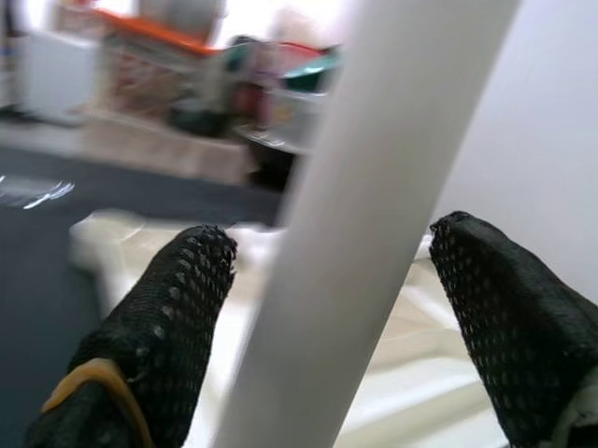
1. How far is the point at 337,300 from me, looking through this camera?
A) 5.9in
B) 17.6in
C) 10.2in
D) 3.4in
D) 3.4in
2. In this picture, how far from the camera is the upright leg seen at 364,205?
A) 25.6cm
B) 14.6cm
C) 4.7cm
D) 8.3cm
D) 8.3cm
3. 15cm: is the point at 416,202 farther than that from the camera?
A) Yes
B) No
B) No
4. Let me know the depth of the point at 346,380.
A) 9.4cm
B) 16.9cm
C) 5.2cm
A) 9.4cm
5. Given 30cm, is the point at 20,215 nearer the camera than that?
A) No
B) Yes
A) No
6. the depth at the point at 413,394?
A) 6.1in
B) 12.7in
B) 12.7in
